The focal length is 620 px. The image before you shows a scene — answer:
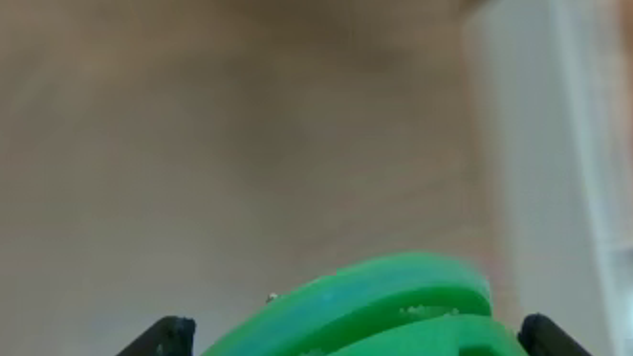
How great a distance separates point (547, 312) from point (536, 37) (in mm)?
106

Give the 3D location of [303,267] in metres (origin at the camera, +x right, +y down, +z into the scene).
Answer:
(-0.006, 0.039, 0.281)

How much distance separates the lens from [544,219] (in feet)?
0.77

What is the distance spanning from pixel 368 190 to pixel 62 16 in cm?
15.8

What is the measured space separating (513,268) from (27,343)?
0.686 feet

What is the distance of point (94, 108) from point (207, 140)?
0.168 feet

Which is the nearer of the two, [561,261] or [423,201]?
[561,261]

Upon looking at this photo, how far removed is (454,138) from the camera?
29.2 centimetres

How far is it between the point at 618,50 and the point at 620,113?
24 mm

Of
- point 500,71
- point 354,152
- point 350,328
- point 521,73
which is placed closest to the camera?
point 350,328

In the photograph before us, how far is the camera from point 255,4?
286 millimetres

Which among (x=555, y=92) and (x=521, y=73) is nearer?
(x=555, y=92)

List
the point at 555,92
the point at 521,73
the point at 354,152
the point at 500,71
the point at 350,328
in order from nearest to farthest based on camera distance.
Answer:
the point at 350,328 < the point at 555,92 < the point at 521,73 < the point at 500,71 < the point at 354,152

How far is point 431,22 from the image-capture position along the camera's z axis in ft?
0.97

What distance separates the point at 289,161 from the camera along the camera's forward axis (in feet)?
0.93

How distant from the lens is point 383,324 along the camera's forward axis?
0.07 metres

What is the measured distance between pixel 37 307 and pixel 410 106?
18.5 centimetres

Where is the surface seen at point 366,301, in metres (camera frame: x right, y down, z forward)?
(0.006, 0.013, 0.069)

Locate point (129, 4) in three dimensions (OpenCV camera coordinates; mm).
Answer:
(-85, -79, 280)

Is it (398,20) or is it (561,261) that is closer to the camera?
(561,261)

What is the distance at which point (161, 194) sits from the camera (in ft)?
0.91

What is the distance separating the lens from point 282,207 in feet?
0.92

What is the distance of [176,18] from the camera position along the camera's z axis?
282 millimetres
